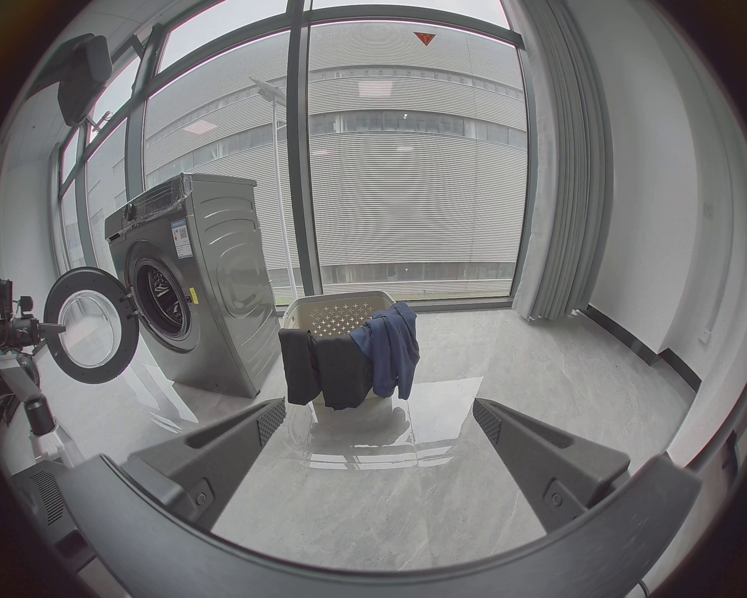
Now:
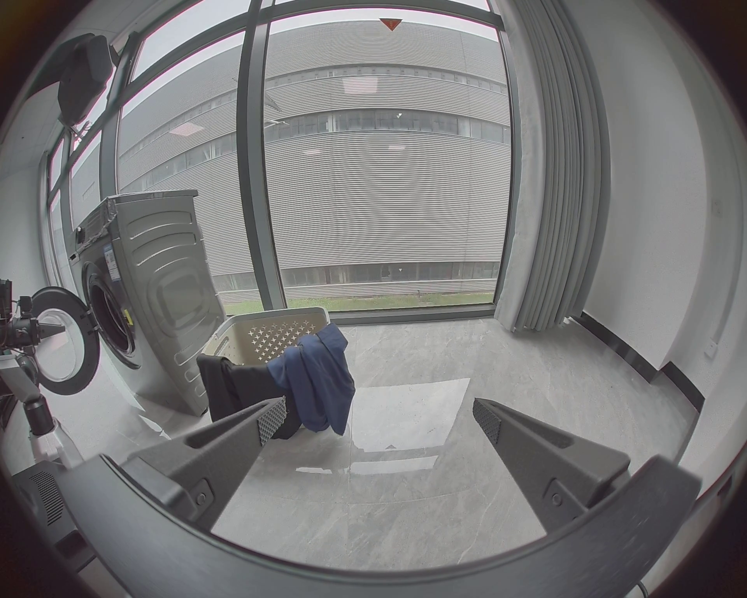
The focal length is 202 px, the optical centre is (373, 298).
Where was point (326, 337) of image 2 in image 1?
[402, 310]
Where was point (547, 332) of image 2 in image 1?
[558, 321]
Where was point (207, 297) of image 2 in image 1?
[261, 285]
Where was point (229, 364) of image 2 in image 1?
[313, 336]
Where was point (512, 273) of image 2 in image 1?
[529, 269]
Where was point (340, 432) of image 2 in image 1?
[405, 396]
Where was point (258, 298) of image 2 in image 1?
[295, 289]
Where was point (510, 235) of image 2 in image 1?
[525, 235]
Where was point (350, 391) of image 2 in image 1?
[416, 358]
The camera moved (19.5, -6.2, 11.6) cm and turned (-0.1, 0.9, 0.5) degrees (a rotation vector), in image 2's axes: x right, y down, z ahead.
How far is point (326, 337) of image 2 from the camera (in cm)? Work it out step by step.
Match in image 1: (402, 310)
Lens distortion: small
With the camera's turn undone = (402, 310) rotated by (0.1, -0.9, -0.5) degrees = (399, 309)
Parallax in x = 399 - 326 = 73 px
Pixels from centre = 399 - 373 = 26 px
Depth = (focal length × move right - pixels from centre × move ahead) / parallax = (202 × 19.5 - 26 × 11.6) / 73 = (3939 - 301.6) / 73 = 3637.4 / 73 = 49.8 cm
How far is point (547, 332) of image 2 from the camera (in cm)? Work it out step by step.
Match in image 1: (558, 321)
Lens distortion: too large to triangulate
Estimated depth ≈ 103.6 cm
